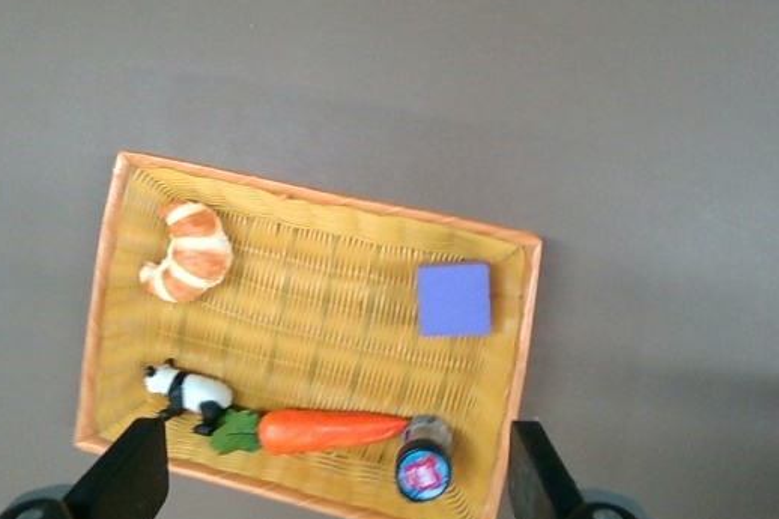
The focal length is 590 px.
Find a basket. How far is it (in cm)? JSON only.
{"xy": [307, 327], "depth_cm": 58.3}
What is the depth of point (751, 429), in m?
0.546
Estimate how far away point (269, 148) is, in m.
0.589
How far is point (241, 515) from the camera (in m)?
0.593
